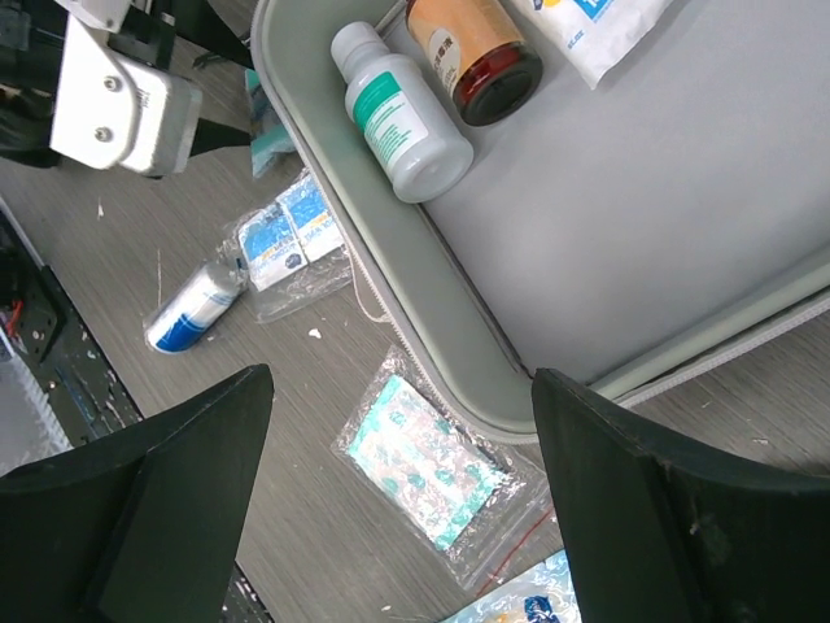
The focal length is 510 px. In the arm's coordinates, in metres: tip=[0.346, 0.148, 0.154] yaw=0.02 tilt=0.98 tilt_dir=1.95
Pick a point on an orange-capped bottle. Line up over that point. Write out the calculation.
Orange-capped bottle: at (476, 51)
Spot straight below the gripper: (523, 355)
Error right in the picture ≈ -0.006 m
Error up in the picture ≈ 0.140 m
Picture right, in the arm's axes = (cos(yaw), sin(yaw)) = (cos(0.02), sin(0.02)) = (1.000, 0.020)
Picture up, in the arm's axes = (-sin(yaw), cos(yaw)) = (-0.020, 1.000)
Move = error right × picture right + error up × picture up = -0.006 × (1.000, 0.020) + 0.140 × (-0.020, 1.000) = (-0.009, 0.140) m
Target = tip + move = (0.346, 0.148) + (-0.009, 0.140) = (0.337, 0.288) m
Distance to move = √((-0.009)² + 0.140²) = 0.140 m
Lined up before moving (within 0.02 m)? 0.140 ≥ 0.02, so no
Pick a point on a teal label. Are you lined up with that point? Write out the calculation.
Teal label: at (387, 120)
Spot straight below the gripper: (523, 355)
Error right in the picture ≈ -0.055 m
Error up in the picture ≈ 0.118 m
Picture right, in the arm's axes = (cos(yaw), sin(yaw)) = (cos(0.02), sin(0.02)) = (1.000, 0.020)
Picture up, in the arm's axes = (-sin(yaw), cos(yaw)) = (-0.020, 1.000)
Move = error right × picture right + error up × picture up = -0.055 × (1.000, 0.020) + 0.118 × (-0.020, 1.000) = (-0.057, 0.117) m
Target = tip + move = (0.346, 0.148) + (-0.057, 0.117) = (0.289, 0.265) m
Distance to move = √((-0.057)² + 0.117²) = 0.130 m
Lined up (within 0.02 m)? 0.130 ≥ 0.02, so no
